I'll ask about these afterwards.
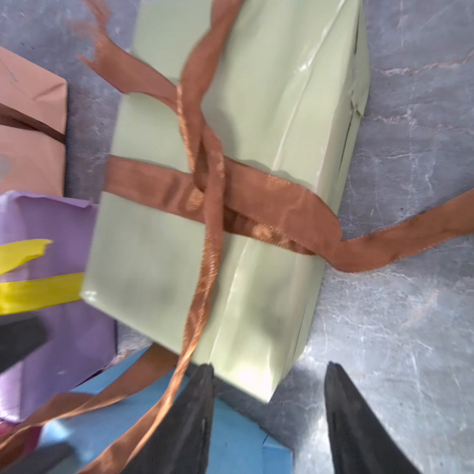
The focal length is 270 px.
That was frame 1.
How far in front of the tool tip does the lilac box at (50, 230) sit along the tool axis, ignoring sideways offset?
105 millimeters or so.
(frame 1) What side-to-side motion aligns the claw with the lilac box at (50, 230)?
Looks like 155 millimeters to the left.
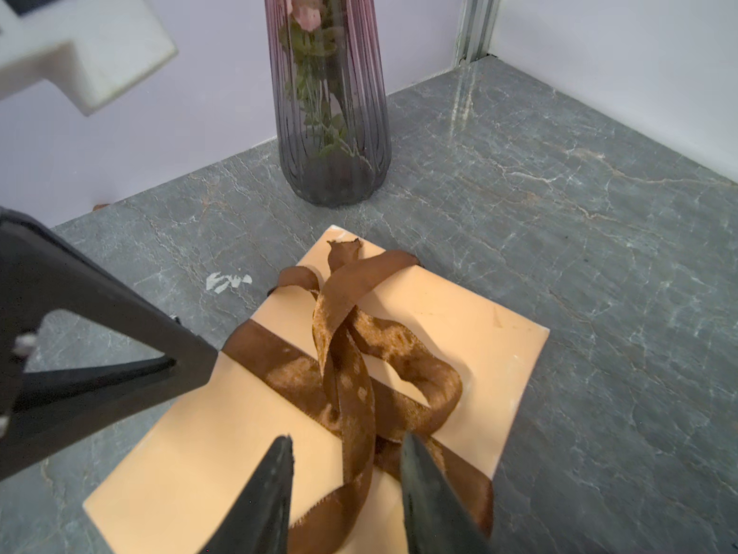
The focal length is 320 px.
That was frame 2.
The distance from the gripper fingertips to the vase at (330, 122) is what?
Distance is 209 millimeters.
